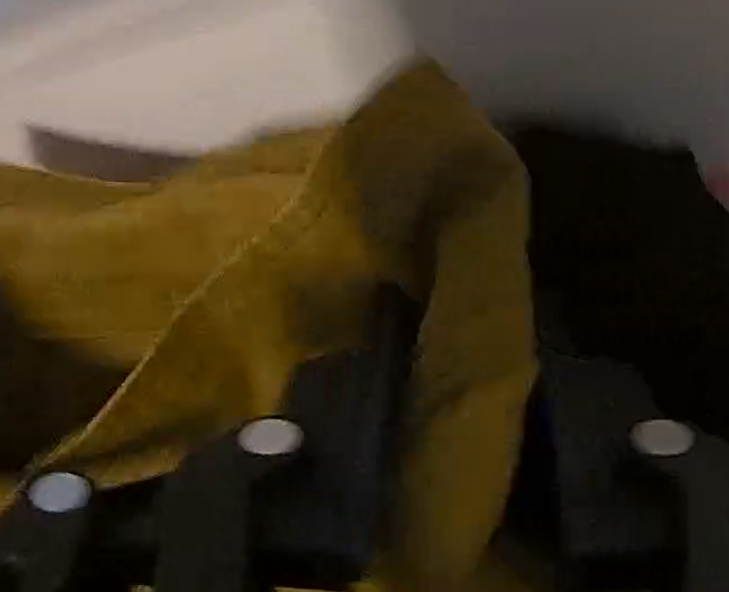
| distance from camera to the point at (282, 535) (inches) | 3.0 |
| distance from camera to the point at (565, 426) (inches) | 3.2 |
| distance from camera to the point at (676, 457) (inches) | 2.9 |
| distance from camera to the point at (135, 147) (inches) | 9.3 |
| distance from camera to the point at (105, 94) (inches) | 8.1 |
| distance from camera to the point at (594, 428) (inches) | 3.2 |
